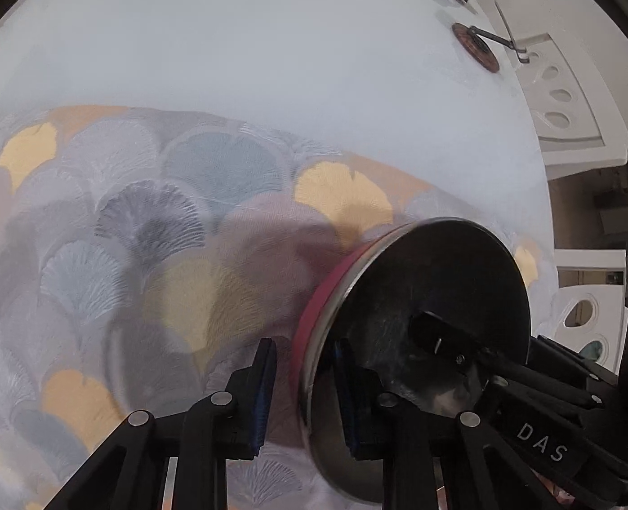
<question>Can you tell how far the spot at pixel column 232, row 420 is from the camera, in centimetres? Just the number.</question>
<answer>6.7</answer>
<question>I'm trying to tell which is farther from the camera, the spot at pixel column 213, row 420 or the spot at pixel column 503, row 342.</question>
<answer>spot at pixel column 503, row 342</answer>
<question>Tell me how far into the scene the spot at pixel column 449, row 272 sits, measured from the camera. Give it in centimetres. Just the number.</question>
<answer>12.4</answer>
